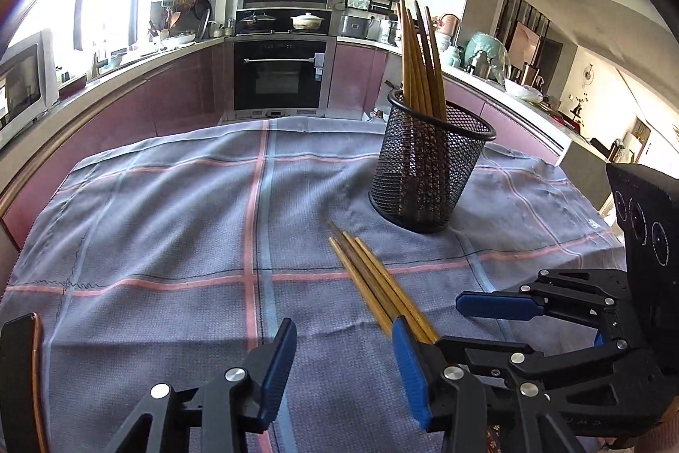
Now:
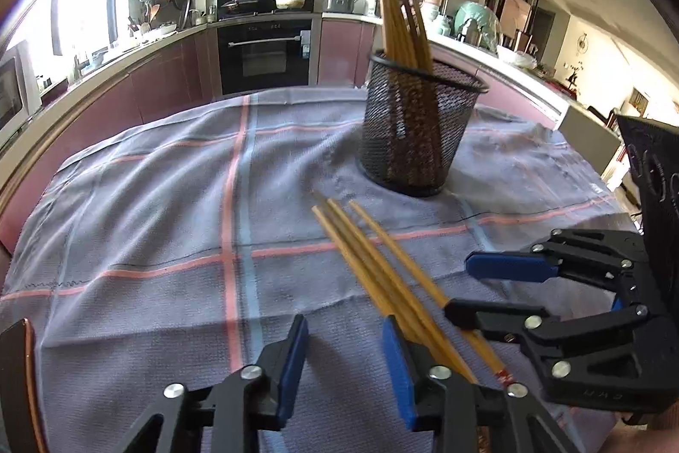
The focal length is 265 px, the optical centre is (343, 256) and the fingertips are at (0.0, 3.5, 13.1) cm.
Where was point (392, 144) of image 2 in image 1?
[403, 183]
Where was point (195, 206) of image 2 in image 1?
[217, 226]
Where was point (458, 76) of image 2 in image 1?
[468, 122]
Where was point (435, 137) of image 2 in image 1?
[443, 178]
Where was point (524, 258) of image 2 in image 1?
[511, 298]
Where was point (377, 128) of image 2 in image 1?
[390, 166]
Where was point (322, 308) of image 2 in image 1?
[335, 331]
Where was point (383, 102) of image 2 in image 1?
[397, 143]
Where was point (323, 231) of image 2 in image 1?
[337, 260]
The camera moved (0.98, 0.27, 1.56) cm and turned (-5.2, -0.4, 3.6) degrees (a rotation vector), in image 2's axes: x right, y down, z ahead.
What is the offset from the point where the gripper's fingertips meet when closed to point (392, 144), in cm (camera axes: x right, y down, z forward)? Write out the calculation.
Same point in image 1: (403, 183)
Lens distortion: small
With the camera's turn undone = (403, 183) rotated by (5.2, 0.4, -3.6) degrees = (401, 152)
Shift in x = 401 - 392 = 9 px, too small to triangulate
Depth ≈ 17.2 cm
Right of the camera ≈ 3.4 cm
Down from the camera ≈ -7.8 cm
From the fingertips = (right, down, depth) - fingertips = (3.4, -7.8, 17.2) - (0.0, 3.5, 13.1) = (3.4, -11.3, 4.1) cm
Would closing now pinch that exact spot? no
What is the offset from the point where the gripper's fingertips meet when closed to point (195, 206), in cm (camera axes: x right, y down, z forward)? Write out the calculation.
Same point in image 1: (217, 226)
Lens distortion: too large to triangulate
Depth ≈ 16.4 cm
Right of the camera ≈ -10.5 cm
Down from the camera ≈ -3.5 cm
From the fingertips = (right, down, depth) - fingertips = (-10.5, -3.5, 16.4) - (0.0, 3.5, 13.1) = (-10.5, -7.0, 3.3) cm
Would closing now pinch that exact spot? no
